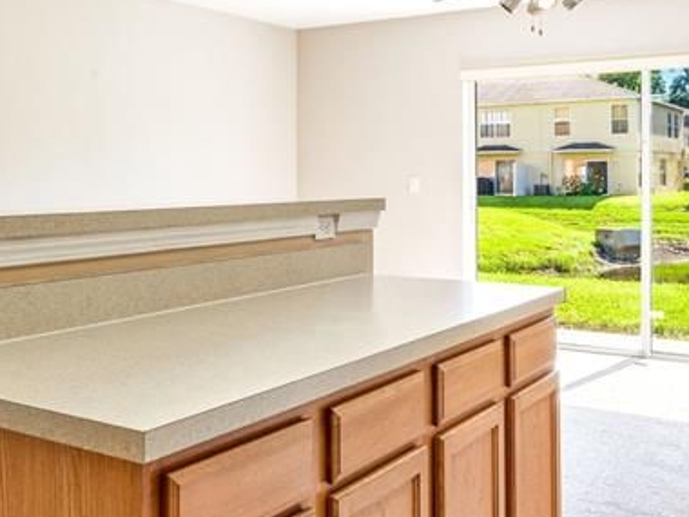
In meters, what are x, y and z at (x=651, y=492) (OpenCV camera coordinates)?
(1.14, 0.87, 3.69)

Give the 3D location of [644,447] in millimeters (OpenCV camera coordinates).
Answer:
(1295, 812, 4282)

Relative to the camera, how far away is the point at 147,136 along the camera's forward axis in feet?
19.2

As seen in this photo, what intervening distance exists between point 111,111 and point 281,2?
4.68 feet

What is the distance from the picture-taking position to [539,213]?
22.0ft

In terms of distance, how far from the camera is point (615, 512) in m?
3.48

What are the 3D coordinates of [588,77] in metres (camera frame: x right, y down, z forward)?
(1.63, -1.25, 6.30)

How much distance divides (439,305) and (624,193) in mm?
4445

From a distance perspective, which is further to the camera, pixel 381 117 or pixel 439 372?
pixel 381 117

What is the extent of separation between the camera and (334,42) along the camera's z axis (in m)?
7.13

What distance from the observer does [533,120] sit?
6.61 m

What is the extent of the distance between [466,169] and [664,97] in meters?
1.40

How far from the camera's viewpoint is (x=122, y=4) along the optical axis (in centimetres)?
555

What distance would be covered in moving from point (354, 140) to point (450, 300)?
4868 mm

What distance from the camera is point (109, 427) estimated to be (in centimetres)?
116

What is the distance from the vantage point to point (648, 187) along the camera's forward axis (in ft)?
20.5

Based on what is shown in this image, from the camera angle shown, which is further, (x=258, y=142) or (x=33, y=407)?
(x=258, y=142)

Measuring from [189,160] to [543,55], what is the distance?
255 cm

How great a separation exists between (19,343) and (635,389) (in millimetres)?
4415

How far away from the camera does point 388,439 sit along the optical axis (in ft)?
5.71

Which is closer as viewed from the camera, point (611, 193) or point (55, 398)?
point (55, 398)

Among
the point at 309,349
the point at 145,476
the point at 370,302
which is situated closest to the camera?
the point at 145,476

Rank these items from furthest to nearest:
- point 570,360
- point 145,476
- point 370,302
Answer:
point 570,360
point 370,302
point 145,476
